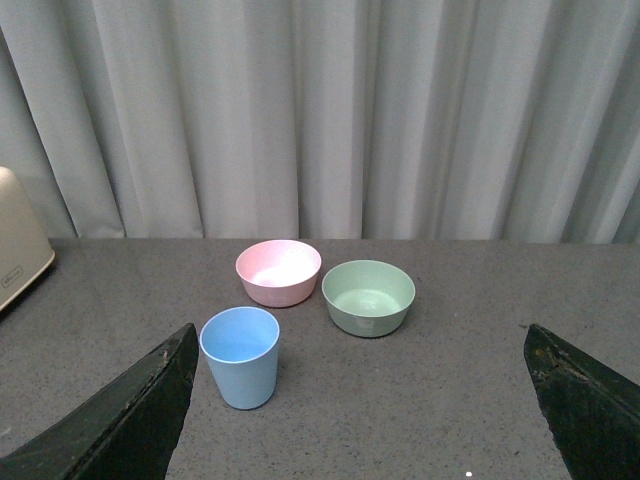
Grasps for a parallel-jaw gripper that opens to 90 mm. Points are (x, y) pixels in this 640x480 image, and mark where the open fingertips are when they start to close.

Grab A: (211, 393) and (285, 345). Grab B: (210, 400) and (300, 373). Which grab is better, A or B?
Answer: A

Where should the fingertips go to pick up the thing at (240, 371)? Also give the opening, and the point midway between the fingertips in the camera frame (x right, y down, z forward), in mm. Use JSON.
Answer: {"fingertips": [[199, 382], [292, 361]], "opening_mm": 89, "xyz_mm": [-70, 122, 382]}

